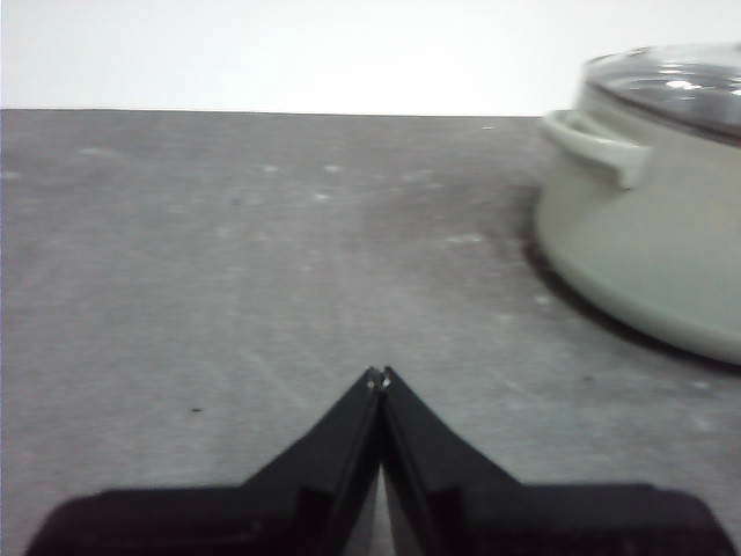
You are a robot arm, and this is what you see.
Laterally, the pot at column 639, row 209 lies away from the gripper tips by 0.15 metres right.
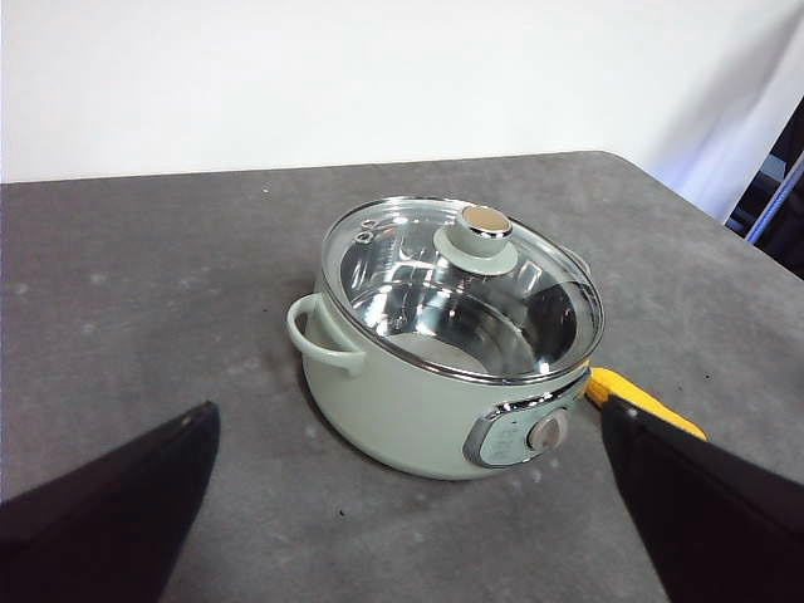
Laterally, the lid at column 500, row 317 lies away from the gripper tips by 0.09 metres right.
